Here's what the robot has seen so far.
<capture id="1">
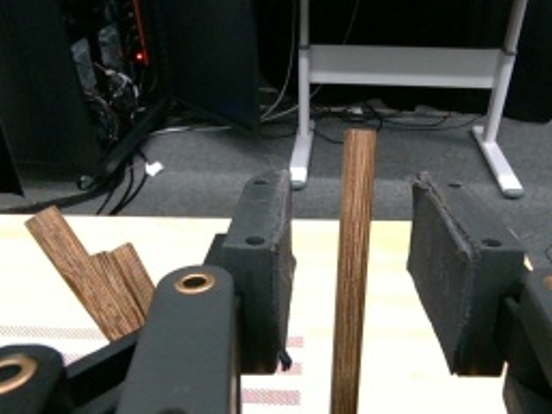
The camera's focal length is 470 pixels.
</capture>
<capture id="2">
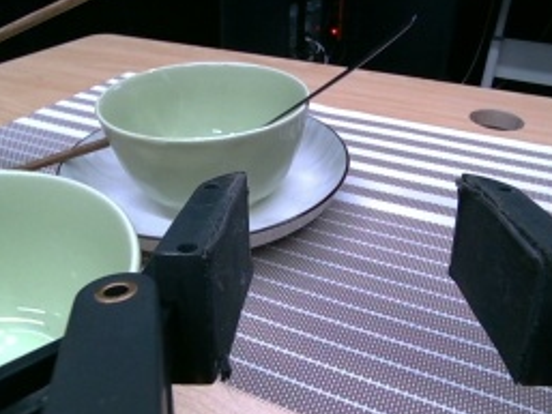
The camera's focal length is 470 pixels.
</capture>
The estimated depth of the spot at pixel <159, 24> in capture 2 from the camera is 1.48 m.
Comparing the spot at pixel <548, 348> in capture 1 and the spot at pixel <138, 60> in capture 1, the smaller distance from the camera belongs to the spot at pixel <548, 348> in capture 1.
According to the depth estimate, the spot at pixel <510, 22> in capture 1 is 1.51 m from the camera.
